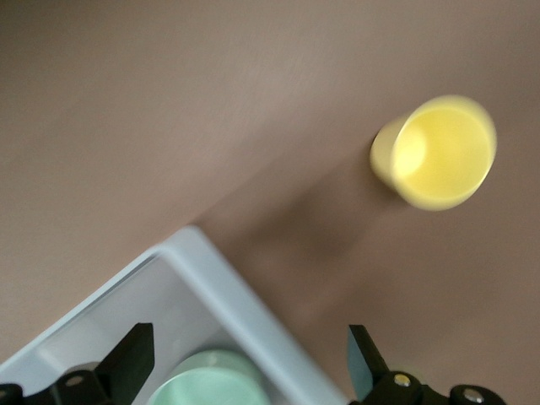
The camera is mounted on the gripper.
Which of the spot at x=398, y=17 or the spot @ x=207, y=382 is the shorter distance from the camera?
The spot at x=398, y=17.
How far is the spot at x=42, y=348 from me, looking through this camera? In inches, please. A rough figure will do. Don't use digits.
Fourteen inches.
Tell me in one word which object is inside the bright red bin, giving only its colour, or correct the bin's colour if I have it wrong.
Grey
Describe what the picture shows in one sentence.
A yellow cup sits on a brown surface near a pale grey bin holding a light green round object, with the black fingers of a gripper at the bottom edge.
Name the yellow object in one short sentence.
It is a cup.
